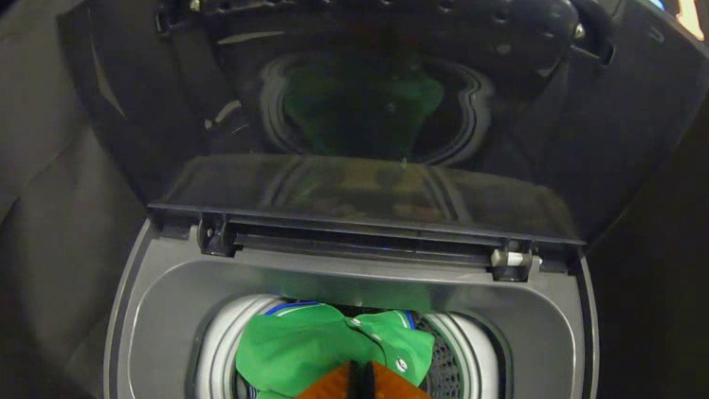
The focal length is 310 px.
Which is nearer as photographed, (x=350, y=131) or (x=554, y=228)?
(x=350, y=131)

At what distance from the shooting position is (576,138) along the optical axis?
5.13 inches

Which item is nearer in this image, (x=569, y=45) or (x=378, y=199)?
(x=569, y=45)

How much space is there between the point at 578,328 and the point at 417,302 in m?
0.143

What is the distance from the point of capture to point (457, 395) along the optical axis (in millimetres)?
214

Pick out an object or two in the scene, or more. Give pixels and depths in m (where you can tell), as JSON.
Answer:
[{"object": "hinged lid", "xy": [372, 74], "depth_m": 0.123}, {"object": "top-loading washing machine", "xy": [135, 358], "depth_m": 0.155}, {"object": "green garment", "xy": [300, 348]}, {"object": "drum", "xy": [220, 358]}]

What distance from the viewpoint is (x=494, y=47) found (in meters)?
0.102

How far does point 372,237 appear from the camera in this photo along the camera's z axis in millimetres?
233

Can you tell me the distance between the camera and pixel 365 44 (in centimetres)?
11.0

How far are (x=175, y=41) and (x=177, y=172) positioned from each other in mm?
104

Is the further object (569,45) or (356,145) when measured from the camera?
(356,145)

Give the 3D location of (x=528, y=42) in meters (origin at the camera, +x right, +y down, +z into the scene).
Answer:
(0.067, -0.076, 0.095)

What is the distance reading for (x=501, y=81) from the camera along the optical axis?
11.5cm

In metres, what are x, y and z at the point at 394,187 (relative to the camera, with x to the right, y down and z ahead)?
(0.024, -0.009, 0.182)

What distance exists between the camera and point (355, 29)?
105mm

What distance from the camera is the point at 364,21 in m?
0.101

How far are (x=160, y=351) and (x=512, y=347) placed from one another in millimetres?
306

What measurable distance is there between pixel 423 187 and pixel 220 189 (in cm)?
13.0
